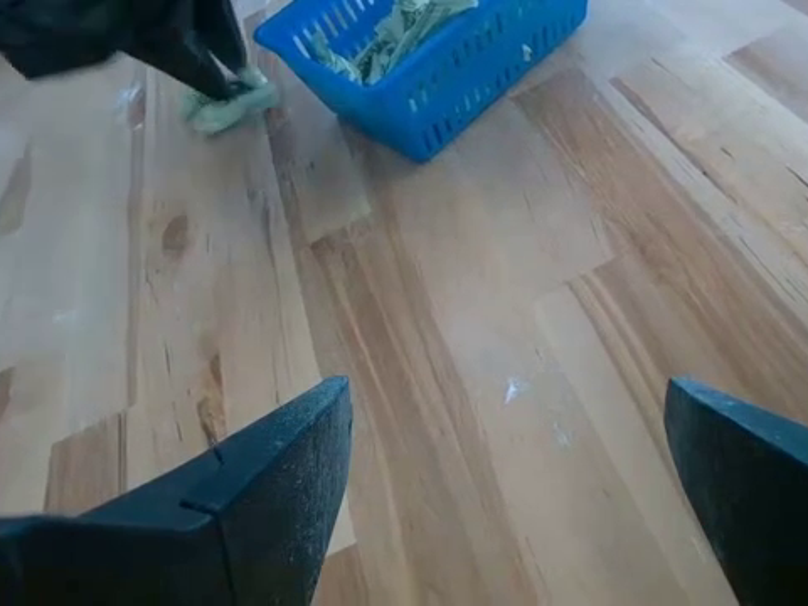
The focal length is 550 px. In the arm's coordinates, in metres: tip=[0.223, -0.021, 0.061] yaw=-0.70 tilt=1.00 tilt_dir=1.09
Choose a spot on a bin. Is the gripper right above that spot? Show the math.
Bin: at (398, 36)
Spot straight below the gripper: (584, 502)
Error right in the image: about -0.061 m
Error up in the image: about 0.230 m
Image right, in the arm's axes = (cos(yaw), sin(yaw)) = (cos(-0.70), sin(-0.70)) = (0.765, -0.644)
Image up, in the arm's axes = (-sin(yaw), cos(yaw)) = (0.644, 0.765)
Move = error right * image right + error up * image up = -0.061 * (0.765, -0.644) + 0.230 * (0.644, 0.765) = (0.101, 0.215) m
Goal = tip + move = (0.223, -0.021) + (0.101, 0.215) = (0.324, 0.194) m
Length of the move = sqrt(0.101^2 + 0.215^2) = 0.238 m
Lined up (within 0.02 m)? 0.238 >= 0.02, so no
